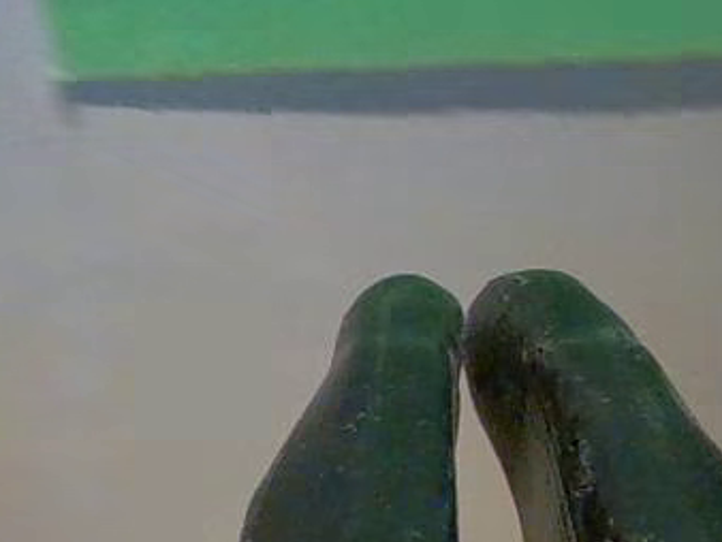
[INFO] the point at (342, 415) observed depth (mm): 69
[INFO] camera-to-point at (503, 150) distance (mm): 397
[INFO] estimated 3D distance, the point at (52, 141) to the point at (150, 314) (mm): 111
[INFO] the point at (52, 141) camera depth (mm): 357
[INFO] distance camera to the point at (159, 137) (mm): 363
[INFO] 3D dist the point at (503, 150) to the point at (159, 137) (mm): 153
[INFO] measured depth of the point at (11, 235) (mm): 389
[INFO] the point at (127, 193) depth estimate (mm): 381
